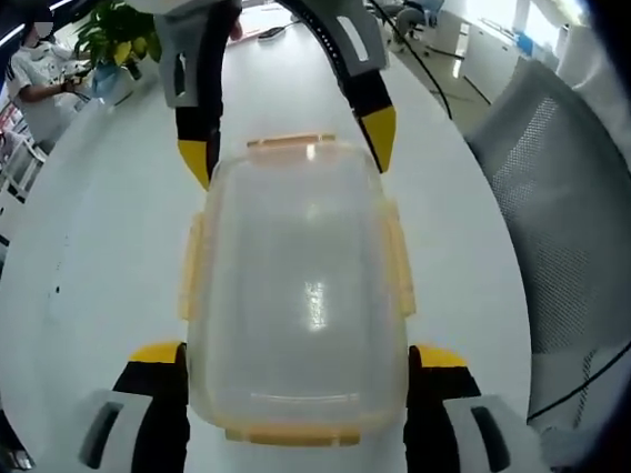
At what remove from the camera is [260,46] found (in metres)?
0.456

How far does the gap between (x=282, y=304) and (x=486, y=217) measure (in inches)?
9.08

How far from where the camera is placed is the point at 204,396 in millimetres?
99

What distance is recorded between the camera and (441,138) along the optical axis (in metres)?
0.263

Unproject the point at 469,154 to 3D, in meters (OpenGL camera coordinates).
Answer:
(0.207, 0.108, -0.251)

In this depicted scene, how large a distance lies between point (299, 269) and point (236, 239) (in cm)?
4.7

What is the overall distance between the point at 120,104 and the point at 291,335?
76.0 centimetres

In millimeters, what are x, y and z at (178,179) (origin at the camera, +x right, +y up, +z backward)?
(-167, 71, -247)

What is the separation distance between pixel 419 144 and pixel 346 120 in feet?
0.324

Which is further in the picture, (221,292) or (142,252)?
(142,252)

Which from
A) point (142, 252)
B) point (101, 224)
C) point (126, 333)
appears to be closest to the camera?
point (126, 333)

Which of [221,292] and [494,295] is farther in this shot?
[494,295]

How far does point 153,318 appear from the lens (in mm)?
174

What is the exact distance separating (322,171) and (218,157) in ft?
0.243

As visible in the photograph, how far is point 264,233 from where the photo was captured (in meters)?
0.151

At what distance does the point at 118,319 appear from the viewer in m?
0.172

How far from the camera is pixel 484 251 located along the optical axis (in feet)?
0.632

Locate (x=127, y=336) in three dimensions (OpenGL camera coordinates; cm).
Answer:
(-18.8, -10.2, -16.4)

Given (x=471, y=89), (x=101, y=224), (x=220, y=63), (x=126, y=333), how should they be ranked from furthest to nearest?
(x=471, y=89)
(x=101, y=224)
(x=126, y=333)
(x=220, y=63)

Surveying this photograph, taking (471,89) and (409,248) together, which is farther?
(471,89)

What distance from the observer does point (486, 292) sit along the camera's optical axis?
6.89 inches

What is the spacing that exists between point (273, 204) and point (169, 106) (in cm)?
9.7

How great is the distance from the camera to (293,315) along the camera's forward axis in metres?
0.129
